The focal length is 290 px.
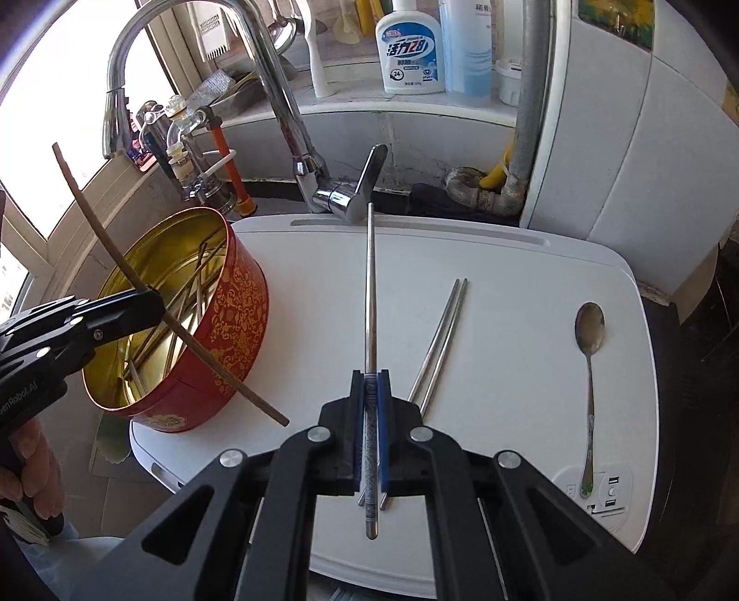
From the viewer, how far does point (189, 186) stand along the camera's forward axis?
0.964 ft

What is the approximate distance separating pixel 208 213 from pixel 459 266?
0.999 feet

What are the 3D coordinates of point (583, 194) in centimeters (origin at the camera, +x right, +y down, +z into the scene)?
(24.4, -13.1, 24.1)

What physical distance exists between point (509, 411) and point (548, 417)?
0.122 feet

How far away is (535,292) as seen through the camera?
254 millimetres

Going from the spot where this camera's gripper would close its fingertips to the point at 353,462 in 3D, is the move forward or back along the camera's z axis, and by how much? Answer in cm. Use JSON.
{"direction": "back", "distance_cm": 5.9}

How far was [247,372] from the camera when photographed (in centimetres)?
25.5

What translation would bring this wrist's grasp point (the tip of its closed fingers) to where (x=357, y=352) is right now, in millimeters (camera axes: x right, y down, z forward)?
(-15, 4, 123)

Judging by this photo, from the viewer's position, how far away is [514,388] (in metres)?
0.211

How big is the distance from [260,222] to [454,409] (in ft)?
1.180

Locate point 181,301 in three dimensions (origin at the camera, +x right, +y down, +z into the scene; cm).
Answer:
(-25.2, -0.8, 31.2)

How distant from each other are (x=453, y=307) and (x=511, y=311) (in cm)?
5.8

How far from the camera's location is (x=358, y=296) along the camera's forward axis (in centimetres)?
28.5

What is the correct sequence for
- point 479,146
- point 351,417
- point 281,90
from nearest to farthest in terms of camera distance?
point 351,417 < point 281,90 < point 479,146

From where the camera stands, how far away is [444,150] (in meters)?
0.343

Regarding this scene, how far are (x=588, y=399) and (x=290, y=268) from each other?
34.3cm

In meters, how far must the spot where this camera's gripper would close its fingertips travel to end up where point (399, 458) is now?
0.058

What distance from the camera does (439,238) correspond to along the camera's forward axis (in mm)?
309

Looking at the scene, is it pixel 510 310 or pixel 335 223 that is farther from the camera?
pixel 335 223

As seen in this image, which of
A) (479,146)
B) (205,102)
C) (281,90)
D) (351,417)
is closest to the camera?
(351,417)

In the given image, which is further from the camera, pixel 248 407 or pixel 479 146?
pixel 479 146

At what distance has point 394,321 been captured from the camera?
263 mm

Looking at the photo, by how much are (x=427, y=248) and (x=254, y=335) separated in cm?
20.4

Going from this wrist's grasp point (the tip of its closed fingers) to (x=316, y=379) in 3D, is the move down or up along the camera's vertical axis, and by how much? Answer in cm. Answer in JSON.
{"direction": "down", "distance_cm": 2.8}

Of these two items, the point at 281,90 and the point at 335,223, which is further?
the point at 335,223

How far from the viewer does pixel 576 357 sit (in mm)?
212

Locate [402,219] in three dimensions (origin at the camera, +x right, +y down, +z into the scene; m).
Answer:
(0.036, -0.108, 0.336)
